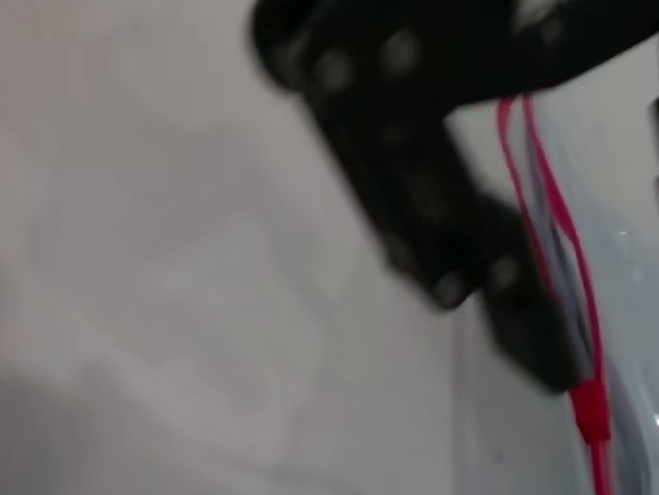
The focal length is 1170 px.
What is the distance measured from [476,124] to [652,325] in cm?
10.6

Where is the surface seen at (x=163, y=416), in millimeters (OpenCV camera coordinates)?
(-47, 48, 332)

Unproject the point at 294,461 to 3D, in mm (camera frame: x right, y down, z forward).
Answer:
(-10, 61, 334)

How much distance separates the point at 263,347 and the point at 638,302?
0.473 ft

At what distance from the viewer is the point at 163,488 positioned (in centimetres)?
31.7

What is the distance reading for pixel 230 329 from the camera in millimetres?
358

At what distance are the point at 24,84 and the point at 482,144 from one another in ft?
0.55

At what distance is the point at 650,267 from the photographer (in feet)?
1.41

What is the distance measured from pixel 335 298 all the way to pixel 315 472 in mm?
65

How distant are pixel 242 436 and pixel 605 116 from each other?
23.0 centimetres

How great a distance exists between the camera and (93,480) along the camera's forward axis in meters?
0.31

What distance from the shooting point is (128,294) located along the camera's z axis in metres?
0.36

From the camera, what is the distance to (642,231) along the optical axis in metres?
0.44

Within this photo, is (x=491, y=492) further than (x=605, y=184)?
No

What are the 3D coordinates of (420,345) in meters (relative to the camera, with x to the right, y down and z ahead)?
(0.029, 0.031, 0.374)

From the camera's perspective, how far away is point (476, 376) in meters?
0.37

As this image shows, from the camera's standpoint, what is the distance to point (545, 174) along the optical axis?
17.69 inches

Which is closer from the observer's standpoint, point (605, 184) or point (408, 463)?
point (408, 463)

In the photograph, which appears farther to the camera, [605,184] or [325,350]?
[605,184]

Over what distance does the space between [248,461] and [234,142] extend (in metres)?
0.13

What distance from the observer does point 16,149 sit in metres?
0.38
